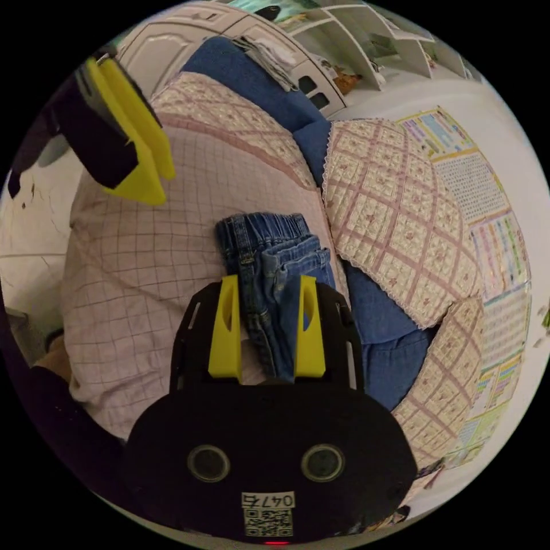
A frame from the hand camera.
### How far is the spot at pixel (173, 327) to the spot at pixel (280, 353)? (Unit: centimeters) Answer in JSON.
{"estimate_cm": 12.9}

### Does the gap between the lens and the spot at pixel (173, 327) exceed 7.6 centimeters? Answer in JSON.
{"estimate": true}

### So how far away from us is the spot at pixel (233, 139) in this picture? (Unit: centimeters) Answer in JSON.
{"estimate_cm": 29.1}

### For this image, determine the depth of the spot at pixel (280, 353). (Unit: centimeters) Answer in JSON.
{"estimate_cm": 19.1}

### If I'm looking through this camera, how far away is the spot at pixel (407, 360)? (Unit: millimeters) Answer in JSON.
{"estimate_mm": 428}

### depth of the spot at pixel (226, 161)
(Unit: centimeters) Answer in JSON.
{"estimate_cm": 25.3}

